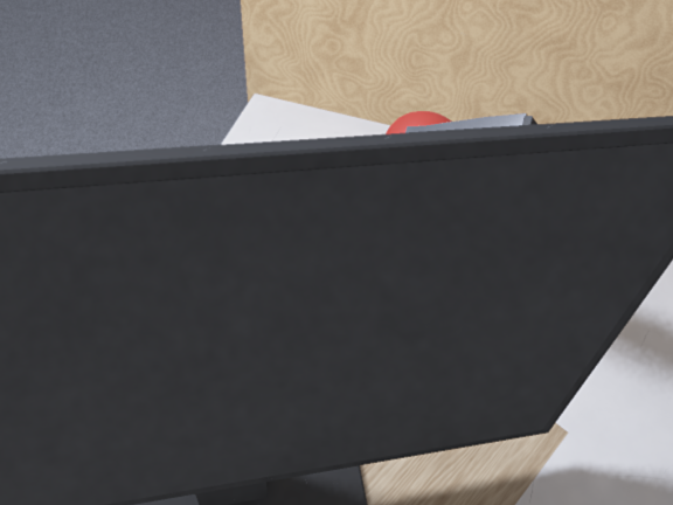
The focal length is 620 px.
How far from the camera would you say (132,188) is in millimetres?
233

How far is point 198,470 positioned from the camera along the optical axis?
43.5 cm

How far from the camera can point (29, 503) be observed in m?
0.425

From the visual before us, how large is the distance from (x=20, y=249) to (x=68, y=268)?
0.019 m

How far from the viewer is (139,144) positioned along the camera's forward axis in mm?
2238

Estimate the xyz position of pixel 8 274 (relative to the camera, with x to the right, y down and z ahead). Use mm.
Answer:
(-130, 9, 256)

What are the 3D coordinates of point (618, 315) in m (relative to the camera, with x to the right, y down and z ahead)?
(0.174, 0.038, 0.374)

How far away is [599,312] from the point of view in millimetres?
368

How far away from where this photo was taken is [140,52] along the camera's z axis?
2604 millimetres

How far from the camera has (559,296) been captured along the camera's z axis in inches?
13.58

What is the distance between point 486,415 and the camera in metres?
0.456

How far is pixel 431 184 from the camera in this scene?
258 mm

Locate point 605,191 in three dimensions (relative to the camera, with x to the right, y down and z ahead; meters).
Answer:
(0.124, -0.028, 0.281)
